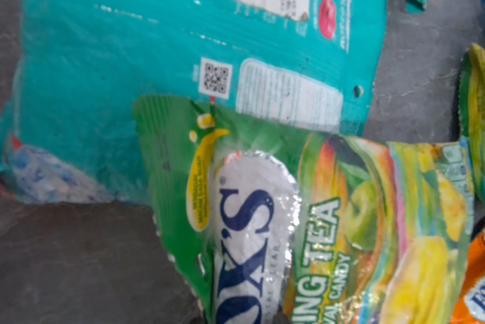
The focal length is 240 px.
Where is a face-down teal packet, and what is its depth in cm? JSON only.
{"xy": [184, 59], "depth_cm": 8.7}
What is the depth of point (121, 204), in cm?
10.7
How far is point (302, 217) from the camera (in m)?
0.08
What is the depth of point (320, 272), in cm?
8.7
